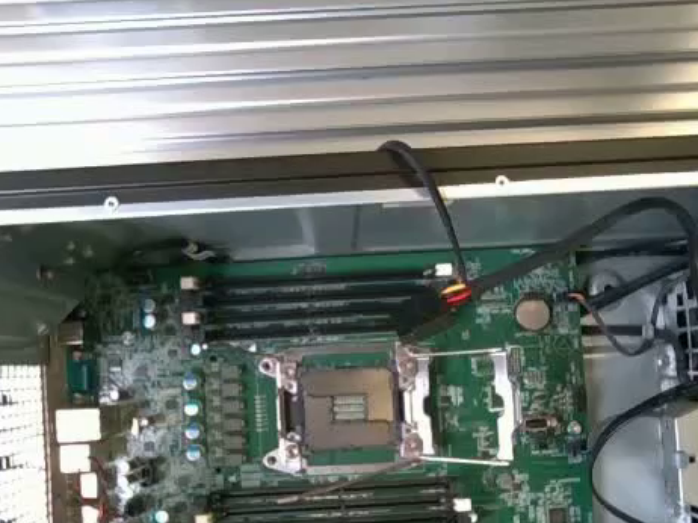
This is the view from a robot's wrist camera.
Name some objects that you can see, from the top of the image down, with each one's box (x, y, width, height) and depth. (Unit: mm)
1. black power cable: [379, 141, 89, 142], 206 mm
2. black memory slot: [207, 271, 236, 19], 357 mm
3. black memory slot: [202, 286, 224, 25], 356 mm
4. black power cable: [570, 293, 84, 64], 375 mm
5. black memory slot: [205, 302, 189, 23], 358 mm
6. black memory slot: [205, 319, 189, 21], 357 mm
7. metal CPU socket: [299, 367, 98, 86], 356 mm
8. black memory slot: [210, 476, 240, 30], 351 mm
9. black memory slot: [213, 488, 236, 27], 350 mm

